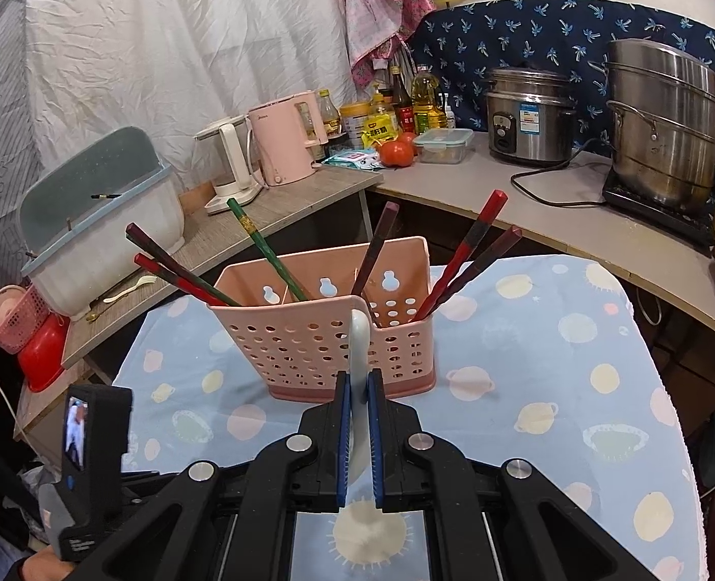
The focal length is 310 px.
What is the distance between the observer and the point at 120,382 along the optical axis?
387mm

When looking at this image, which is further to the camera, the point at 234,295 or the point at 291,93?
the point at 291,93

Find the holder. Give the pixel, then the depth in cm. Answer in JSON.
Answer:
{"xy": [327, 338], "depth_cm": 25.3}

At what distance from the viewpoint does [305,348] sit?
0.880 ft

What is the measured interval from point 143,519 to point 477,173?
80.5cm

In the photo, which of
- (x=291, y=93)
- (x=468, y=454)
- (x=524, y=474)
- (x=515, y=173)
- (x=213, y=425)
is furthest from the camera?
(x=291, y=93)

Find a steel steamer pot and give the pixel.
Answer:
(664, 134)

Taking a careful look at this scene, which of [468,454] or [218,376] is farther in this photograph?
[218,376]

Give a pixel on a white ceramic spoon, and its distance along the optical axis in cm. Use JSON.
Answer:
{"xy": [359, 348], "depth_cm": 10.9}

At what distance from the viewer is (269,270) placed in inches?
11.46

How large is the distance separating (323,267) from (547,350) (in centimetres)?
24.7

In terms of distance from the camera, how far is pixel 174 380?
0.379 meters

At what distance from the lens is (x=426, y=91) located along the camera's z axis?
832mm

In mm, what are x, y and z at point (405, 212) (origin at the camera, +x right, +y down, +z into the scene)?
(135, -221, 873)

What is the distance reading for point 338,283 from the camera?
0.971ft

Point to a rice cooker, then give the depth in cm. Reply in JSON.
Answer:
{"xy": [531, 114], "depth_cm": 58.6}

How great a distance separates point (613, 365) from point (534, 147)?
0.612 metres

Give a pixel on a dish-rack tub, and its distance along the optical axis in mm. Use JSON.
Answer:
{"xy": [98, 246], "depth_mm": 464}

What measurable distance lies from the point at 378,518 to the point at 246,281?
0.251m

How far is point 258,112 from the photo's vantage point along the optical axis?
68.3cm

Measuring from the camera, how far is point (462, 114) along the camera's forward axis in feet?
3.562

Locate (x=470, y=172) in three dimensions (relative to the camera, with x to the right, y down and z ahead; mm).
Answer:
(276, -294, 708)

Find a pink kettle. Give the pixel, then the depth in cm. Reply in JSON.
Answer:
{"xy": [284, 144], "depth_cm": 73.9}
